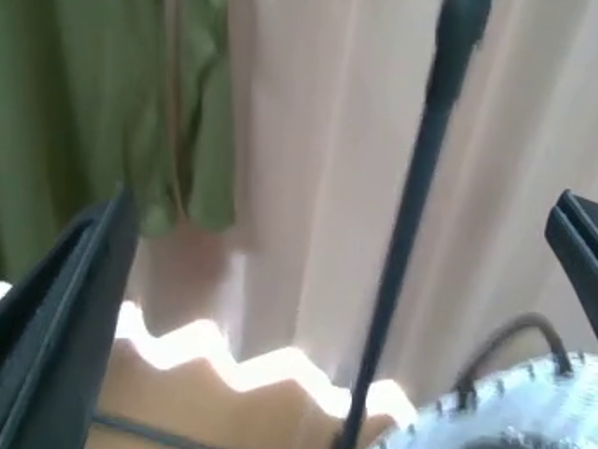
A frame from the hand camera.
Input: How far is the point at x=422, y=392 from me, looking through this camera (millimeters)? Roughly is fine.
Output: About 1043 mm
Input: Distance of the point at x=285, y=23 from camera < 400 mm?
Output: No
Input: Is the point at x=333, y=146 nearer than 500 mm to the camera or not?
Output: No
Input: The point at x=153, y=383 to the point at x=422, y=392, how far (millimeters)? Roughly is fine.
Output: About 492 mm
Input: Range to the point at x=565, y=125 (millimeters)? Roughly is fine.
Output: About 698 mm
